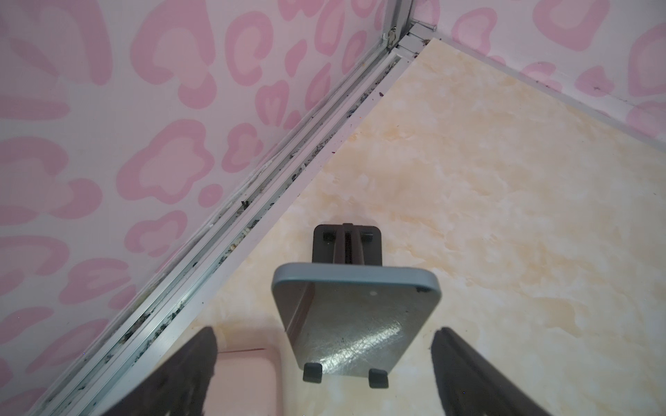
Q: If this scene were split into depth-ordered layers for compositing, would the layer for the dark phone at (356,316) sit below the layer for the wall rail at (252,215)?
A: no
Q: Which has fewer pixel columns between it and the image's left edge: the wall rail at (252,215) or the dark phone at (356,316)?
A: the wall rail
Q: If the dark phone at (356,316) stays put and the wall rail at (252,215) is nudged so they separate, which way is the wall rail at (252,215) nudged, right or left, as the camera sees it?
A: left
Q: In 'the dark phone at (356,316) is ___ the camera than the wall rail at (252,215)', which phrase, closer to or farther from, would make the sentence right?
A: closer to
